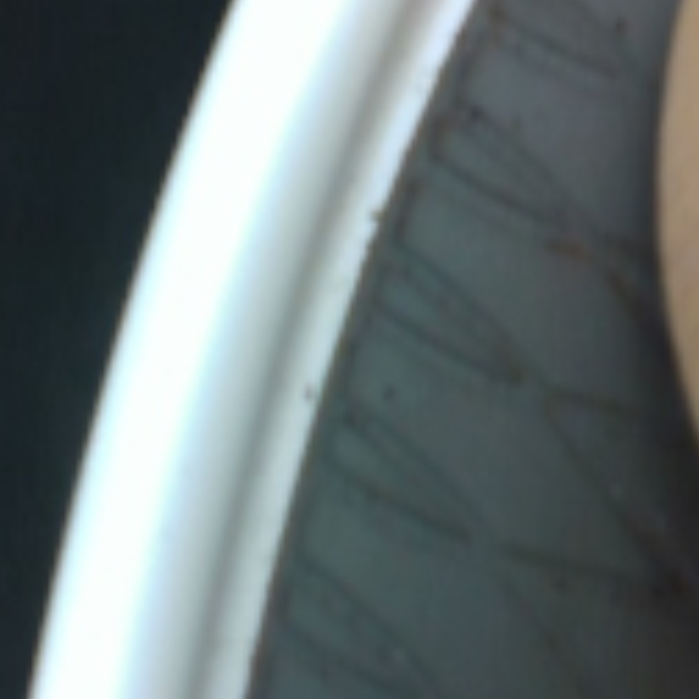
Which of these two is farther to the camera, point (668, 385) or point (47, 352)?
point (47, 352)

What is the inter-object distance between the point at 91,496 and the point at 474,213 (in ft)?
0.12

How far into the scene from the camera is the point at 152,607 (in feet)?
0.36

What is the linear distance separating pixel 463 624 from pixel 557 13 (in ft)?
0.12

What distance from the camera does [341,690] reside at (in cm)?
11.5

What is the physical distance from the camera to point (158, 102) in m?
0.31

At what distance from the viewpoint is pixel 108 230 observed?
11.92 inches

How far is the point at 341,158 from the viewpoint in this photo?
0.12m

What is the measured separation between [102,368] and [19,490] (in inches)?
1.00

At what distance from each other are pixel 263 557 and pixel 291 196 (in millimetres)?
20

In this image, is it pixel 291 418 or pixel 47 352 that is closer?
pixel 291 418

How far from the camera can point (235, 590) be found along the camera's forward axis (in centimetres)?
11.3

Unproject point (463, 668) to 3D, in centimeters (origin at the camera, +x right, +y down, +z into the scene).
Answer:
(1.0, 1.8, 11.6)

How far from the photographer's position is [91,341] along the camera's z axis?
299 millimetres

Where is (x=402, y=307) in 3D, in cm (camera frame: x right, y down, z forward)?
(0.5, -0.2, 11.9)

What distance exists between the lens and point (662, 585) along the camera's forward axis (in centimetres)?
11.7

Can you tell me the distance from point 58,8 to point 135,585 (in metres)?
0.22

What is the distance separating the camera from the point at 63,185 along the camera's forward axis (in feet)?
1.00

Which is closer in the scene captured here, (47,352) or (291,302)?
(291,302)

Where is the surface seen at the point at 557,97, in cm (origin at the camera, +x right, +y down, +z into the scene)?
(1.8, -1.5, 12.2)

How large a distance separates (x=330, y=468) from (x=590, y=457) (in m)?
0.02
